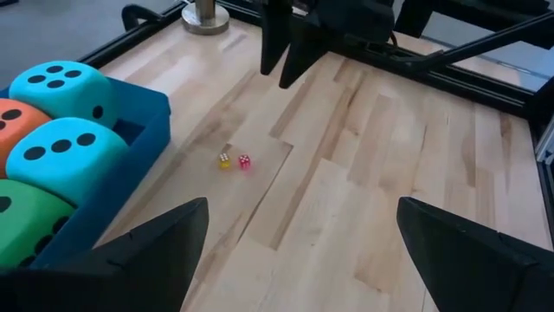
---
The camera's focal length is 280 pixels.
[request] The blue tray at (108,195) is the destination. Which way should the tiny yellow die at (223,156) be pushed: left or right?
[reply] Left
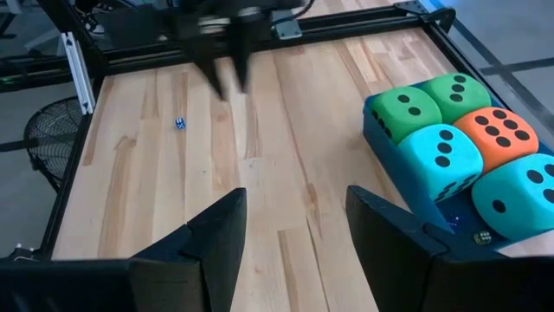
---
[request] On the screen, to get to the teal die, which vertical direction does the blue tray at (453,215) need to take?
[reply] Up
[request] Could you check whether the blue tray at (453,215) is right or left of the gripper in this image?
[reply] Right
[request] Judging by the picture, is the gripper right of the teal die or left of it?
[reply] Left
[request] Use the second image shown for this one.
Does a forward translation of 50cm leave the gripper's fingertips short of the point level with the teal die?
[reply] No
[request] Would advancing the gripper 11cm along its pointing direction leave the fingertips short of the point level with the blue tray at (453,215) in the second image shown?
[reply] Yes
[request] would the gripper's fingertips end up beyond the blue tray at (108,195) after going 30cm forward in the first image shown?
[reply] Yes
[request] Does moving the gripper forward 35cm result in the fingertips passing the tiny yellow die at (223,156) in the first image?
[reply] Yes
